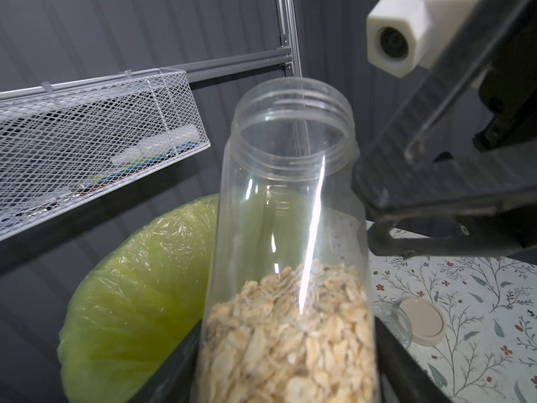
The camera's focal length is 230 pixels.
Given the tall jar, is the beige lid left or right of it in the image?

Right.

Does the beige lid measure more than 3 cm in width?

Yes.

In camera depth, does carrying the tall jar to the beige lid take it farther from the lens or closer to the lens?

Farther.

